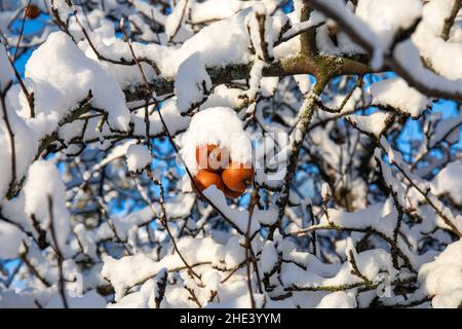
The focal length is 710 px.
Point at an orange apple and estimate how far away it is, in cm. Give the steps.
Location: (208, 180)
Endpoints: (194, 177), (224, 184)
Apparent span = sqrt((224 - 194)**2 + (184 - 177)**2) = 31 px
Actual span ~ 4.7 cm
Distance from the camera = focal length * actual span / apparent span = 710 * 4.7 / 31 = 107.6 cm
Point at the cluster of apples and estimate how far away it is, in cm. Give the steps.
Location: (222, 171)
Endpoints: (196, 154), (247, 186)
Apparent span = sqrt((247 - 196)**2 + (186 - 154)**2) = 60 px
Actual span ~ 9.1 cm
Distance from the camera = focal length * actual span / apparent span = 710 * 9.1 / 60 = 107.7 cm
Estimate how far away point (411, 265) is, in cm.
119.2
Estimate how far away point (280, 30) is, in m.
1.003
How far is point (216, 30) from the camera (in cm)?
114.2
